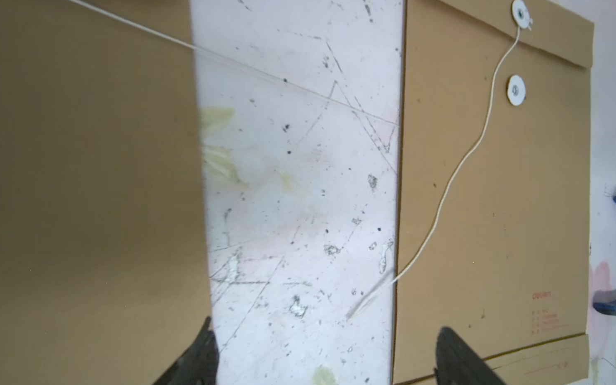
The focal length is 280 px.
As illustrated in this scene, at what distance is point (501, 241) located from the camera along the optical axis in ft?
0.734

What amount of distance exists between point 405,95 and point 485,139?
0.275 ft

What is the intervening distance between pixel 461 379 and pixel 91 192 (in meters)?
0.161

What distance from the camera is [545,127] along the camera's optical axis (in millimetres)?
243

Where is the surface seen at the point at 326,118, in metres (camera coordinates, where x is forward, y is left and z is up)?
(0.174, -0.013, 0.044)

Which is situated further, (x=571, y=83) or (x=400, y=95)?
(x=571, y=83)

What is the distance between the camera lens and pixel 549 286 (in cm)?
24.4

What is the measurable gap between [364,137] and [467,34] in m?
0.124

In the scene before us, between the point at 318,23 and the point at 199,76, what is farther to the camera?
the point at 318,23

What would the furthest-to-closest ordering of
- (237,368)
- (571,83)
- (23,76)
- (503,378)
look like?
(571,83), (503,378), (237,368), (23,76)

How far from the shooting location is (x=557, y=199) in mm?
248

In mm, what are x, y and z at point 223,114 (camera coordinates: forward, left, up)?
(155, 45, 40)

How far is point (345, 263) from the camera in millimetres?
180

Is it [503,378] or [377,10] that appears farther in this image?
[503,378]

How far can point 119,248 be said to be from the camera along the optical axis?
5.50 inches

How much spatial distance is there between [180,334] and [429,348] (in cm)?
16.6

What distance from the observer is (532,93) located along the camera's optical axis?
236mm

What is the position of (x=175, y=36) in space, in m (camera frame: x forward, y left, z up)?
(0.146, 0.066, 0.074)

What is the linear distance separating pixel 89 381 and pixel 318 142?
157 mm

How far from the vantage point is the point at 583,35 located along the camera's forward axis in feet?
0.854

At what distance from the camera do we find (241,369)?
16.0 centimetres

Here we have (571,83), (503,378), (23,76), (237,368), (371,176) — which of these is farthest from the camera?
(571,83)

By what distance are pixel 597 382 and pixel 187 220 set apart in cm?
41.9
